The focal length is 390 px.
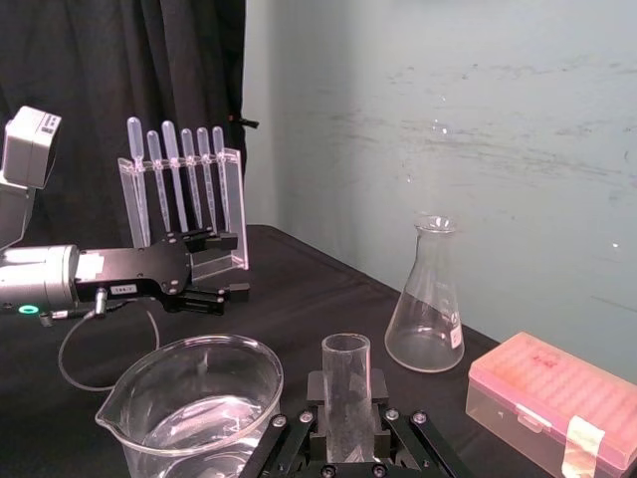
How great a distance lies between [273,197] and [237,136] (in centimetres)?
27.7

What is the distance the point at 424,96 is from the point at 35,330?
0.756 meters

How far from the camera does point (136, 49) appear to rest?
89.6 centimetres

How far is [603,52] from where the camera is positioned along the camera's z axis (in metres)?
0.532

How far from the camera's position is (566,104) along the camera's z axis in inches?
22.87

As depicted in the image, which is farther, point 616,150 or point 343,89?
point 343,89

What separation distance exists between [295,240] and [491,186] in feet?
1.239

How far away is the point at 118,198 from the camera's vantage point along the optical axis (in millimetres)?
1093

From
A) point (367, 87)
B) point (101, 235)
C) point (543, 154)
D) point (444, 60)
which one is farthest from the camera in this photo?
point (101, 235)

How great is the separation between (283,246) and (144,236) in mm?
259

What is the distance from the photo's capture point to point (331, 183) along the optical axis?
3.621 feet

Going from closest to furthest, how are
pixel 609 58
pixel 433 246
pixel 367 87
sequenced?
pixel 433 246 < pixel 609 58 < pixel 367 87

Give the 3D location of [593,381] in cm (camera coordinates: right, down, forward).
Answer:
(22.0, 11.1, 31.4)

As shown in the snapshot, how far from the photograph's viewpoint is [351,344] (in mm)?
154

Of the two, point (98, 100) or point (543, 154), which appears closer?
point (543, 154)

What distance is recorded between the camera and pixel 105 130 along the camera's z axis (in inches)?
40.08

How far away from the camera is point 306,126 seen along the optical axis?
114.1 cm

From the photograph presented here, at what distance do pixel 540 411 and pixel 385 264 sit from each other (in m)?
0.711

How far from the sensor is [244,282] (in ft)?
1.976

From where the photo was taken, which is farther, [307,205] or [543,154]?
[307,205]

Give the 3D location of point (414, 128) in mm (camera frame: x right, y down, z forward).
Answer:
(194, -245, 824)

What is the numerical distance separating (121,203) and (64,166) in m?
0.167

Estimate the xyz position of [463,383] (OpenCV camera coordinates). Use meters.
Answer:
(0.141, 0.139, 0.390)
